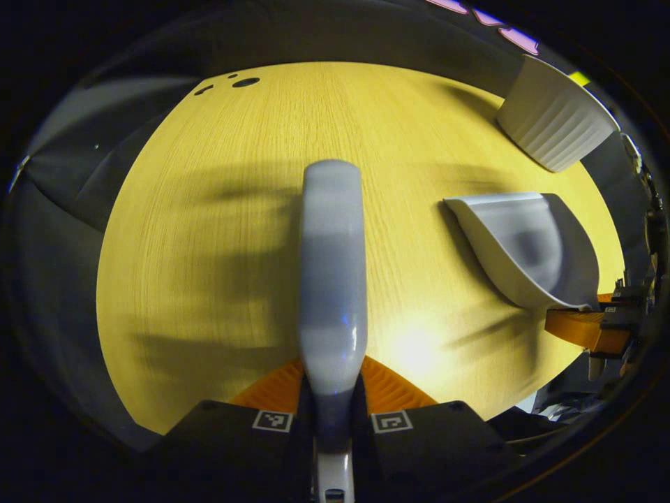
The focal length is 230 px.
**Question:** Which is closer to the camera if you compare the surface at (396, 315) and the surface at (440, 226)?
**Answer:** The surface at (396, 315), I think.

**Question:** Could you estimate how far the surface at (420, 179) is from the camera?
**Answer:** 21.2cm or so.

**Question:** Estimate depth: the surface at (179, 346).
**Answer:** Its depth is about 14.9cm.

